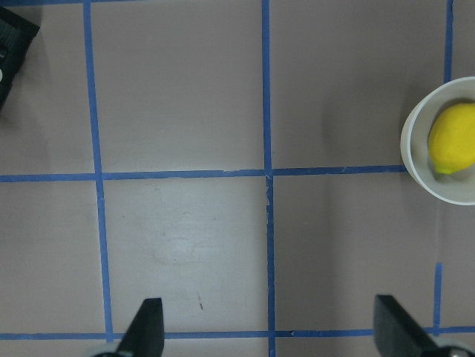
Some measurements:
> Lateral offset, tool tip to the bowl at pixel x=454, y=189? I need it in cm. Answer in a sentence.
The TCP must translate sideways to align with the bowl at pixel x=454, y=189, by 27.0 centimeters to the right.
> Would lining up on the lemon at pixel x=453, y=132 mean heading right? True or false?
True.
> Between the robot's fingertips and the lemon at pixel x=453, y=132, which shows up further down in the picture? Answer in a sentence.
In the picture, the robot's fingertips appear further down.
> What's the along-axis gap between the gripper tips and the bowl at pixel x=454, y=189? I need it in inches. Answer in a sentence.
Counting only the direction the gripper points, the bowl at pixel x=454, y=189 is ahead of the jaw tips by 11.8 inches.
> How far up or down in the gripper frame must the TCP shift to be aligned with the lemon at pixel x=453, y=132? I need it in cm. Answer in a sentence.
The up/down move of the end effector in its own frame that lines it up with the lemon at pixel x=453, y=132 is 8.6 centimeters up.
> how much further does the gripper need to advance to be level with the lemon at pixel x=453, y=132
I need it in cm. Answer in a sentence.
The forward distance from the fingertips along the gripper's pointing direction to the lemon at pixel x=453, y=132 is 27.3 centimeters.
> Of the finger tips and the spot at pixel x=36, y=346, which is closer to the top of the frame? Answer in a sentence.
The finger tips are closer to the top edge than the spot at pixel x=36, y=346.
